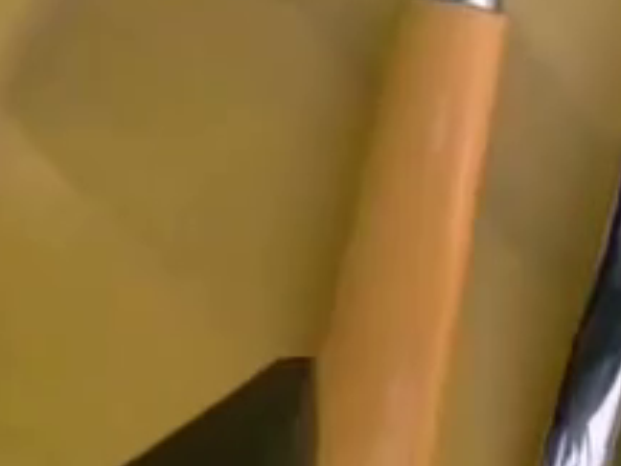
Query: quick q: the orange-handled utensil at (429, 199) under 8 centimeters from the cam? Return JSON.
Result: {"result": false}
Query: depth from camera for the point at (119, 47)
[cm] Return JSON.
Result: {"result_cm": 12.4}
Query: Give me the depth of the point at (372, 398). [cm] Return JSON.
Result: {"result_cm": 12.6}
Query: Can you tell how far the point at (268, 73) is from the camera in cm? Return JSON.
Result: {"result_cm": 12.5}
Query: I'd like to know the distance between the point at (562, 447) and the orange-handled utensil at (429, 199). [cm] Return JSON.
Result: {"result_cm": 3.9}
Query: How far into the scene is the point at (544, 352), counting from the camera in cm? Return JSON.
Result: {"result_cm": 12.9}
